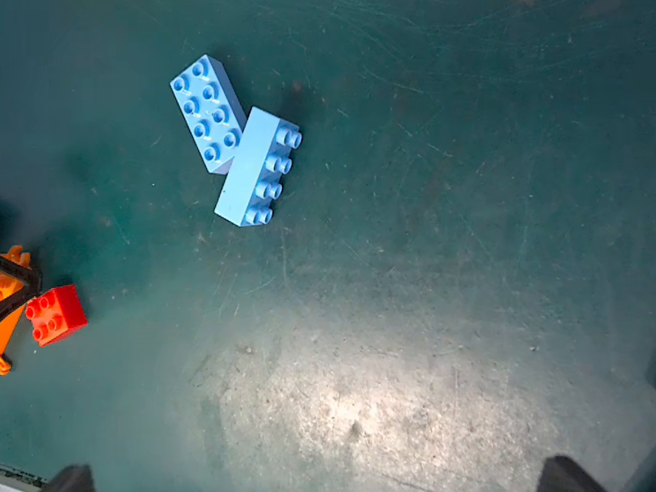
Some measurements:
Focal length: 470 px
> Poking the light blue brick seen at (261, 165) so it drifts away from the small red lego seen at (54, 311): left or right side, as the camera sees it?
left
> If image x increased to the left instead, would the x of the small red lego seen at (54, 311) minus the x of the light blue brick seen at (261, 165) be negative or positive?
positive
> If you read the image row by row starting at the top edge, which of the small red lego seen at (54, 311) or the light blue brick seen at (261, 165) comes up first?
the light blue brick
